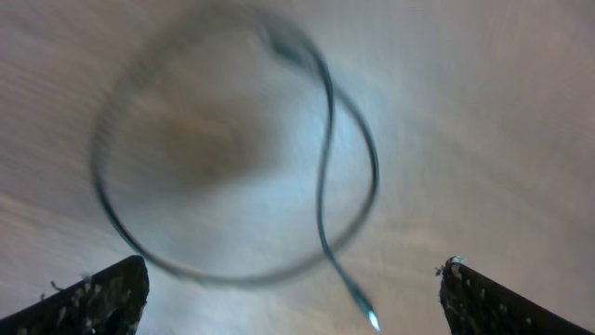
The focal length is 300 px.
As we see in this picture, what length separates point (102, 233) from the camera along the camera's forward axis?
0.245 meters

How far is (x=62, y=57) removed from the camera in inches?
8.43

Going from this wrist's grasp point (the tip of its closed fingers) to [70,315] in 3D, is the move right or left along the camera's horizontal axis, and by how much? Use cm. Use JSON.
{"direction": "left", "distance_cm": 4.8}

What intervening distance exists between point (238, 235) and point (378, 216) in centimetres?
13.1

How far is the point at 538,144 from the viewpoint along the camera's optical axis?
30.2 cm

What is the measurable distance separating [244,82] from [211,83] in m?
0.026

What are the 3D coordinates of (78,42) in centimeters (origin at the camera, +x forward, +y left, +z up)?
(21.4, 15.7, 9.0)

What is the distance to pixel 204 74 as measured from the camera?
23.3 cm

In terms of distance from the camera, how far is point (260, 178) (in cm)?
25.8

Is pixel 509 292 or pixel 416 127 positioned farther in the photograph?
pixel 416 127

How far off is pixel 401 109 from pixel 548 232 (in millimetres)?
229

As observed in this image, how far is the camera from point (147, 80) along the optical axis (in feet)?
0.745

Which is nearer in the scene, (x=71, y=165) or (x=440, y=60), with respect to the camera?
(x=71, y=165)

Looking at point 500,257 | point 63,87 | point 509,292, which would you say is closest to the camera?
point 509,292

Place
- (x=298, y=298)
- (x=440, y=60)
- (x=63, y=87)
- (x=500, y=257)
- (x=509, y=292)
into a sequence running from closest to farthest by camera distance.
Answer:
(x=509, y=292) < (x=63, y=87) < (x=440, y=60) < (x=298, y=298) < (x=500, y=257)

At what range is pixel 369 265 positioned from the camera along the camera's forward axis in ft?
0.972

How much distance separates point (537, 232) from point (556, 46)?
190mm

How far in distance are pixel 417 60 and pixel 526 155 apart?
6.15 inches

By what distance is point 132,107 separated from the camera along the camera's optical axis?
22.9 cm

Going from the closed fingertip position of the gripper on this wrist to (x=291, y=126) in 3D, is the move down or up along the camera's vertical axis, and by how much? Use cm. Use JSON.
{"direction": "up", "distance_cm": 6.9}

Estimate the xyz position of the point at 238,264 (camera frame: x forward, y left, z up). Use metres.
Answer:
(0.271, 0.054, -0.087)

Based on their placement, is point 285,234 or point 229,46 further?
point 285,234

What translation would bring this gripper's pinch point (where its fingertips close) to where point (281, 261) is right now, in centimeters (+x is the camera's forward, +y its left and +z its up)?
(18.3, 1.5, -5.3)

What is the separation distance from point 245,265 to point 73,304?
216 millimetres

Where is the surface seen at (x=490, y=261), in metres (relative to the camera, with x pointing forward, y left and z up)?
(0.322, -0.207, -0.101)

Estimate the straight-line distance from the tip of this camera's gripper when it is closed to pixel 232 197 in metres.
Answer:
0.172

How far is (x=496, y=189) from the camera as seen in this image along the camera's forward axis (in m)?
0.304
